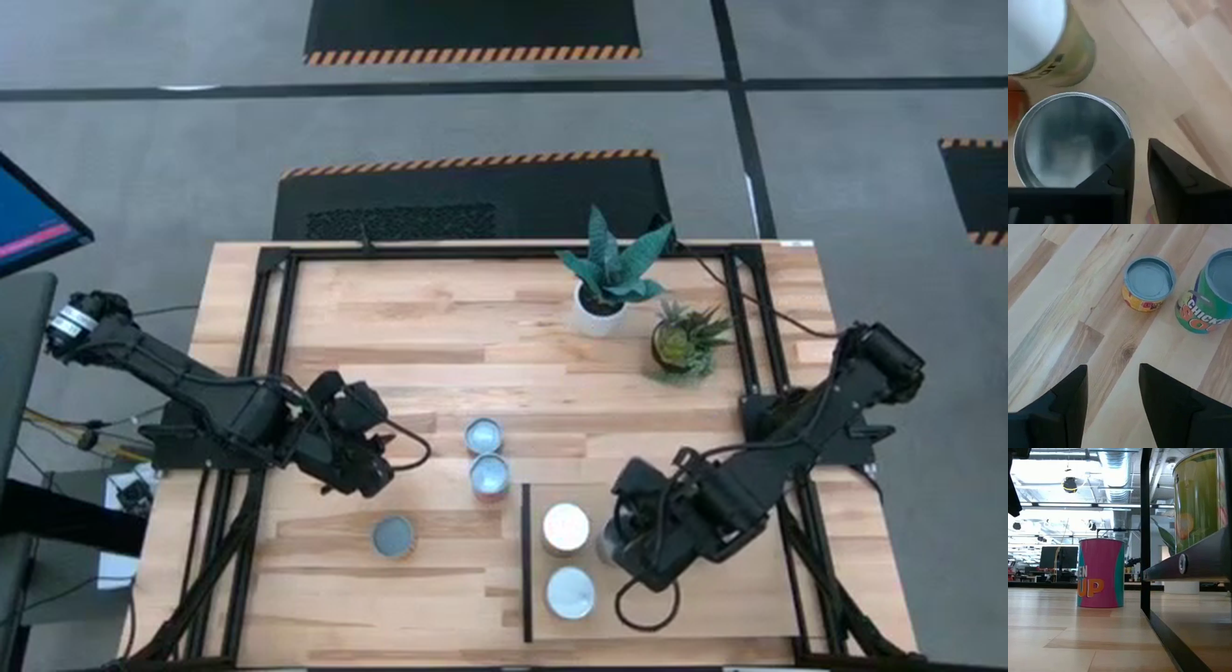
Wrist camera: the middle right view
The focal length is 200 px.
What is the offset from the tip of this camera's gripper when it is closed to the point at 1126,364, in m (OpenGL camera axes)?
(0.011, -0.015, -0.147)

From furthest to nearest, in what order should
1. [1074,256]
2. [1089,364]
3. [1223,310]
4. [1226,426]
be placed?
[1074,256] → [1089,364] → [1223,310] → [1226,426]

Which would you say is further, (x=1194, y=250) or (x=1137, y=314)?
(x=1194, y=250)

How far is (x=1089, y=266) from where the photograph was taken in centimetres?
29.3

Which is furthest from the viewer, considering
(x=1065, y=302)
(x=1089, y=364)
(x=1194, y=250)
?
(x=1194, y=250)

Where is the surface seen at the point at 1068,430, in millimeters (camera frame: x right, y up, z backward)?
(-16, -29, -60)

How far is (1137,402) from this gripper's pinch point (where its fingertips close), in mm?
149

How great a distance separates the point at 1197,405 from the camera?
0.214 feet

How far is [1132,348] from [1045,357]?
113 millimetres

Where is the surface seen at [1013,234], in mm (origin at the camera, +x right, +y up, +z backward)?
(-167, 160, -297)

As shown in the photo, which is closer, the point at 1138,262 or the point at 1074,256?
the point at 1138,262

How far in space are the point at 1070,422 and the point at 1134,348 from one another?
0.205 meters

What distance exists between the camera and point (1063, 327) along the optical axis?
262 millimetres

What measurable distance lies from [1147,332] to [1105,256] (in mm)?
130

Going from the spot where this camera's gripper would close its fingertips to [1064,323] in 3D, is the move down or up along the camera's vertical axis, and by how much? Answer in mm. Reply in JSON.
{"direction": "up", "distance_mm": 36}

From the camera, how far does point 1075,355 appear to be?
0.253m

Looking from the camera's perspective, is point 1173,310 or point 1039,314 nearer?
point 1039,314

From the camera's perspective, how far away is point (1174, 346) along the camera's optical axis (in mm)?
270

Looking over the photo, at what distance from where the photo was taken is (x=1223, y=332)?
0.283m

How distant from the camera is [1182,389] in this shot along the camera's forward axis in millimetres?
78

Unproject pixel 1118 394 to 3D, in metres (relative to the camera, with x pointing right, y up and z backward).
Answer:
(-0.002, -0.071, -0.245)

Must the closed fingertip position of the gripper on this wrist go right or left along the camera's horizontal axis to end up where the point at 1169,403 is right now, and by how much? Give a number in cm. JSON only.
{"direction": "right", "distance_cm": 2.1}

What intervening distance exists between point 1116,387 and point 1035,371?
10.2 centimetres

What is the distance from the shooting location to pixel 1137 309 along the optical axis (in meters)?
0.275

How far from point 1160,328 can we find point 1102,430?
146 mm

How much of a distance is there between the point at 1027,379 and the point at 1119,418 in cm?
12.2

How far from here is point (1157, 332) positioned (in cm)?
27.4
